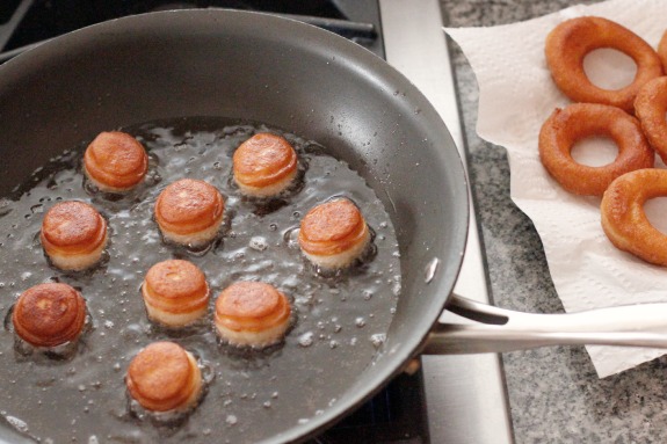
Say the depth of the spot at pixel 214,51. Give it in cm. Answer in JSON. -> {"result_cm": 86.0}
Along the viewing direction, how far away is the spot at pixel 103,153? Give it in cm. Answer in JSON. -> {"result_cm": 81.6}
The golden fried donut located at 588,41: less than 200 centimetres from camera? Answer in JSON. -> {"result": true}
At what distance from the camera does the spot at pixel 156,137 appear? Give it in cm. Answer in JSON. -> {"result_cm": 85.2}
Any idea how far the golden fried donut located at 588,41 is from the spot at pixel 156,137? Give it in cm. Answer in JSON. -> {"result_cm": 31.8}
From the camera, how far is the spot at pixel 560,195? Give it in cm. Answer in JSON. -> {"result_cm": 86.1}
